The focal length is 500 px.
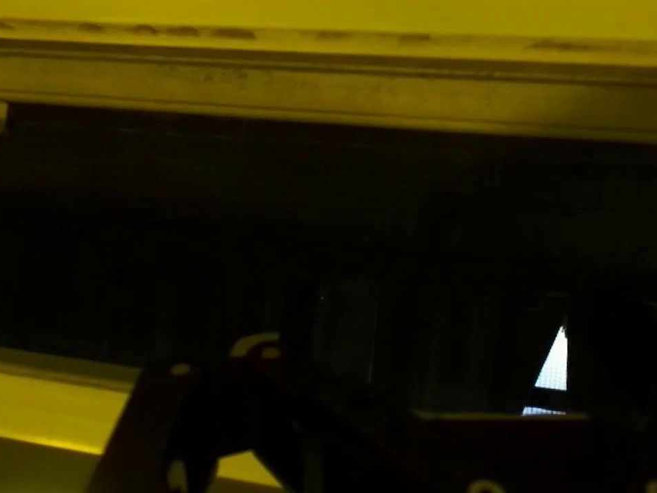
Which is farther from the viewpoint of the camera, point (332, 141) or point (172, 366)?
point (332, 141)

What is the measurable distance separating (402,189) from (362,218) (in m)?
0.02

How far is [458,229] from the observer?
0.591ft

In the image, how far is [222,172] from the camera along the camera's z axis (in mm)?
199

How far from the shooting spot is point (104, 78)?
8.00 inches

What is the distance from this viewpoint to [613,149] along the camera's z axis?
16.8 cm

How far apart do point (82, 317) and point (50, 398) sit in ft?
0.23

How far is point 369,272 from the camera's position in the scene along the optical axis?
0.613ft

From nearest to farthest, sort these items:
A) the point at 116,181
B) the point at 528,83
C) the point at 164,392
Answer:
the point at 164,392, the point at 528,83, the point at 116,181

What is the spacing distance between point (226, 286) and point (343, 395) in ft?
0.38

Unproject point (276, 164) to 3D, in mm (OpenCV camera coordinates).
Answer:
(-20, -31, 195)

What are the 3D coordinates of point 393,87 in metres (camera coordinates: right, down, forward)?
(0.023, -0.057, 0.179)

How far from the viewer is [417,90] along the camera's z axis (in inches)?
6.97

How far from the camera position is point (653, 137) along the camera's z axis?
0.536 feet

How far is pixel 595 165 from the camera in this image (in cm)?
17.0

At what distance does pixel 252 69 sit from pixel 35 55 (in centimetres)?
8.7

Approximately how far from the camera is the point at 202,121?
0.661 feet

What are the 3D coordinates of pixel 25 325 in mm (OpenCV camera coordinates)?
(-126, 33, 218)

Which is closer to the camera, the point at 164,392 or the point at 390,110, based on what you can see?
the point at 164,392

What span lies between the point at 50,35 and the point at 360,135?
0.11 meters

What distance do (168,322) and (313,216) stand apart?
7.2cm

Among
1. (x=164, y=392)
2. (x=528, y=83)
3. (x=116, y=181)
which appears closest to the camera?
(x=164, y=392)
